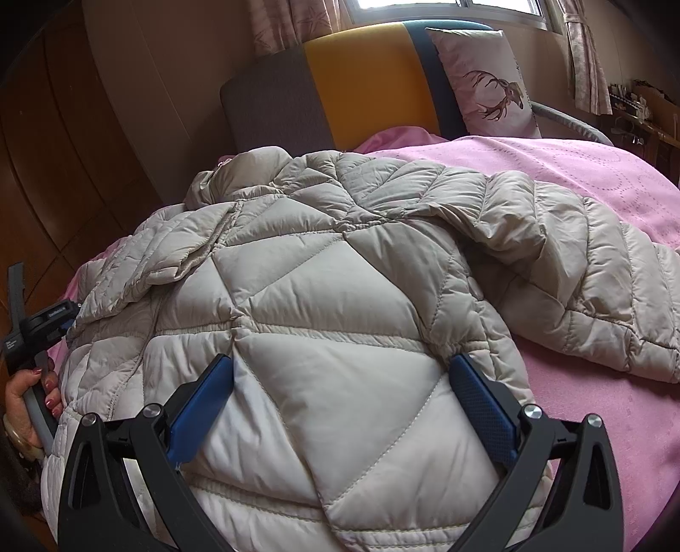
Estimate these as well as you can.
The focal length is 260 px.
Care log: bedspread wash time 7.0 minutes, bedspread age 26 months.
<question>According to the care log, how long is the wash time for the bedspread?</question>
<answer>7.0 minutes</answer>
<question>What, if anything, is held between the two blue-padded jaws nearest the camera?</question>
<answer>Nothing is clearly gripped between the blue-padded jaws, which are open over the pale quilted fabric.</answer>
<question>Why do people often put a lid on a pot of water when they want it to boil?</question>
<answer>A lid traps heat and steam, so the water comes to the boil faster.</answer>
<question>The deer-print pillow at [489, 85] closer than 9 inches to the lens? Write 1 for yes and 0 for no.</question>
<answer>0</answer>
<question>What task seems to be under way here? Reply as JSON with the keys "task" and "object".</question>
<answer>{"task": "folding or arranging clothing on a bed", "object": "puffer jacket"}</answer>
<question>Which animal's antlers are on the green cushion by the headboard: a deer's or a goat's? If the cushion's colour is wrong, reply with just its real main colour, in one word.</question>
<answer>Pink</answer>
